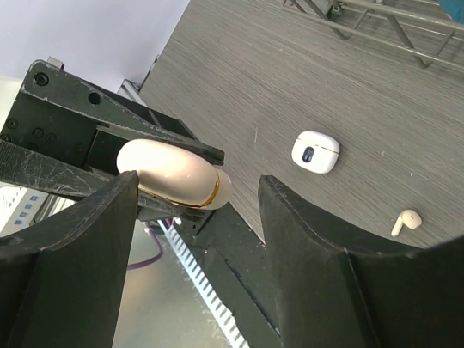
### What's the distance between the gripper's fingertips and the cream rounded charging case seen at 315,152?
Approx. 10.3 in

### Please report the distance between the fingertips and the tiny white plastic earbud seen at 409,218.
Approx. 10.3 in

